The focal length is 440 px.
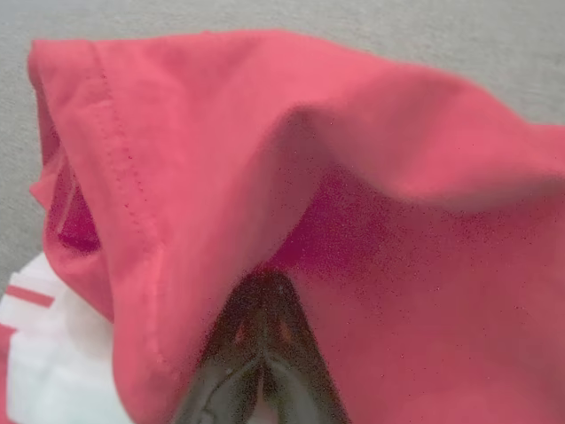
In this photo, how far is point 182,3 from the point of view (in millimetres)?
294

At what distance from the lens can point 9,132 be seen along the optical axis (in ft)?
0.720

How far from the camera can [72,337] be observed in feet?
0.387

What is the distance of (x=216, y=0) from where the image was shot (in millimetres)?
289

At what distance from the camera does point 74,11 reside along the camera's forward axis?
0.310 metres

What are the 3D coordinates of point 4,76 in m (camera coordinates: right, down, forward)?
(-0.166, -0.081, 0.257)

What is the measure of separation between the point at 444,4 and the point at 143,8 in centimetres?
18.7

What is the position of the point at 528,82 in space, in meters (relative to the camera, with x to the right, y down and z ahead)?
(0.103, -0.054, 0.194)

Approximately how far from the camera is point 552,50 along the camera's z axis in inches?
8.26

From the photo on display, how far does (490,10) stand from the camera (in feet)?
0.793

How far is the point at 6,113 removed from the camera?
0.756ft

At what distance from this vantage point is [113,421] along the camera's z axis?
10.3 centimetres

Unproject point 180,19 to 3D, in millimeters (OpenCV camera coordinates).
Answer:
(-63, -118, 276)
